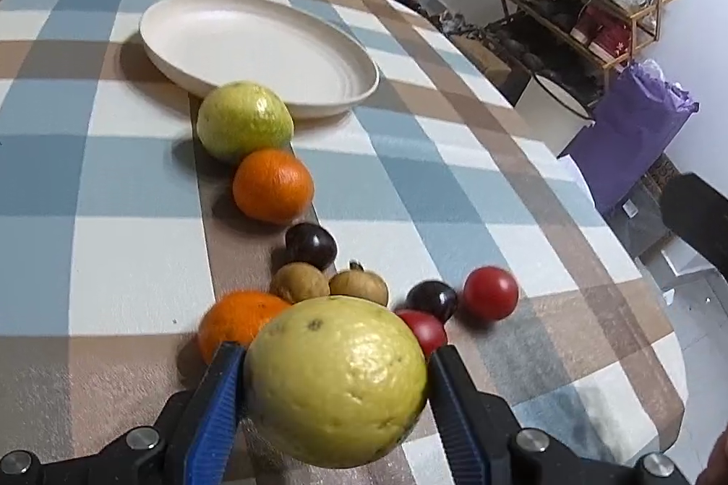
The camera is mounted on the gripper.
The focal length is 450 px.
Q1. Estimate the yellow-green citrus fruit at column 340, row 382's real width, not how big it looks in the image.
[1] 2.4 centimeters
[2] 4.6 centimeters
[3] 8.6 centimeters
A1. 2

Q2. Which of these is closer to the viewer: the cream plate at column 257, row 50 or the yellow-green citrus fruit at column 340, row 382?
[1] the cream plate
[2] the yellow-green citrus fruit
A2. 2

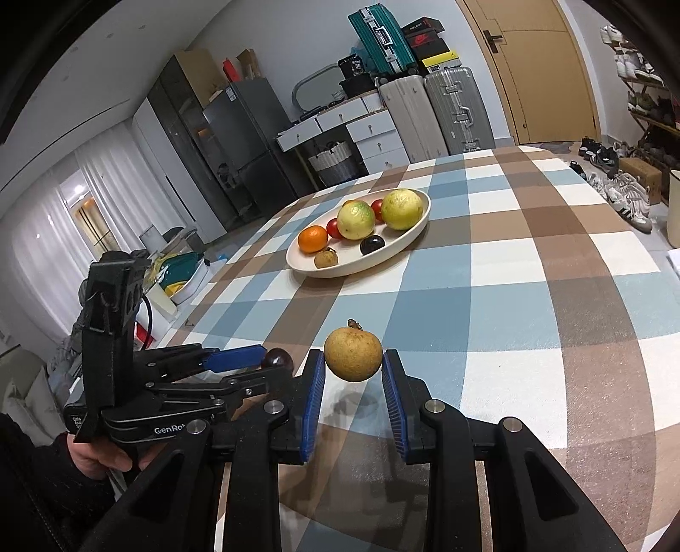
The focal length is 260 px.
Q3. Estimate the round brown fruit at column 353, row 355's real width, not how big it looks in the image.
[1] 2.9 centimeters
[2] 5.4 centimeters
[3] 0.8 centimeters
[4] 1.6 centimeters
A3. 1

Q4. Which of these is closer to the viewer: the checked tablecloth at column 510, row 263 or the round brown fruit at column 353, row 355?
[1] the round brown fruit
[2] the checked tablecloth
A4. 1

